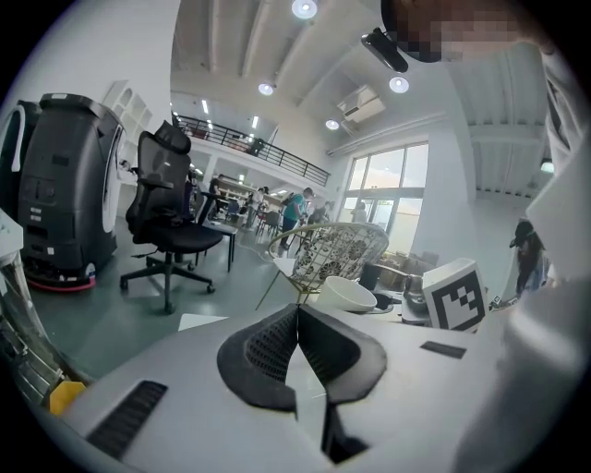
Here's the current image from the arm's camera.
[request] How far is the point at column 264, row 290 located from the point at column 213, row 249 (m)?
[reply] 1.070
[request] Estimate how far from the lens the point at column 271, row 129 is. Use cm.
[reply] 475.9
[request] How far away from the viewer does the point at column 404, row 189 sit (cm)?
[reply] 352.9
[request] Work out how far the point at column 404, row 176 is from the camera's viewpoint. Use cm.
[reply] 352.5
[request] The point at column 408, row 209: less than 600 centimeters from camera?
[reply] Yes
